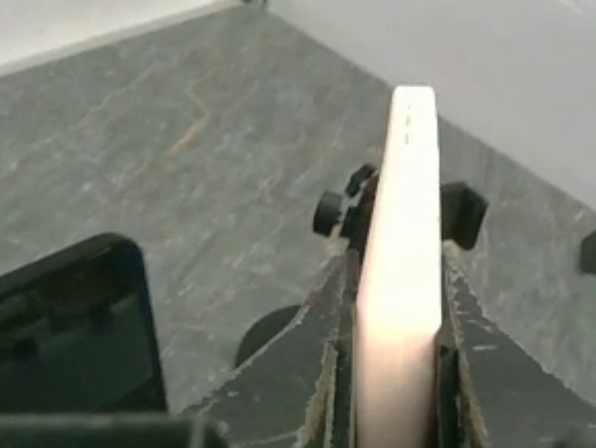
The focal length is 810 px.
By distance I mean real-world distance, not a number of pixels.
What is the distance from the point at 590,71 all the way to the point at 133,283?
590 mm

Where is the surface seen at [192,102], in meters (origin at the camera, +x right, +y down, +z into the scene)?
(-0.099, -0.117, 0.789)

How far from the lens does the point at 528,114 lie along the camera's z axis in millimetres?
848

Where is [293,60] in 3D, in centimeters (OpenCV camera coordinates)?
(-0.3, -18.0, 89.2)

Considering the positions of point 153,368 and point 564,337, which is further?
point 564,337

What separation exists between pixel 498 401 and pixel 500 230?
0.68 m

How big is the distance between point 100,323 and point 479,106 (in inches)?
24.66

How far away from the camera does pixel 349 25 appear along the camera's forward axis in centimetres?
95.1

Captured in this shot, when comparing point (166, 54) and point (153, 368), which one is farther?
point (166, 54)

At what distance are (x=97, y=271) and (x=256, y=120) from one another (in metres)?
0.46

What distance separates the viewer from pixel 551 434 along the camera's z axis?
0.240 feet

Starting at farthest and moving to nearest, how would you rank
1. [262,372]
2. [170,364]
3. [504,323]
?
[504,323] → [170,364] → [262,372]

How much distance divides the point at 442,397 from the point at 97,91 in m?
0.71

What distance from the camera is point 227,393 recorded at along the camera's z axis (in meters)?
0.09

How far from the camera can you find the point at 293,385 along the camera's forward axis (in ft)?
0.30

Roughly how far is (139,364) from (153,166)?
0.35 meters

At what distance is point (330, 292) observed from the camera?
12.5 centimetres

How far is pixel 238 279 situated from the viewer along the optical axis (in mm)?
627

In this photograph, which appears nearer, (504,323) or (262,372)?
(262,372)

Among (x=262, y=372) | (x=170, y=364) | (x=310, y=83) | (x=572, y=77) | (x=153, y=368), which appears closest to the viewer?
(x=262, y=372)

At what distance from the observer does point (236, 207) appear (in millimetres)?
689

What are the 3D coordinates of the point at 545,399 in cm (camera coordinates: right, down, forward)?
(2.6, 1.8, 8.2)

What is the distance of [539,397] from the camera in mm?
83
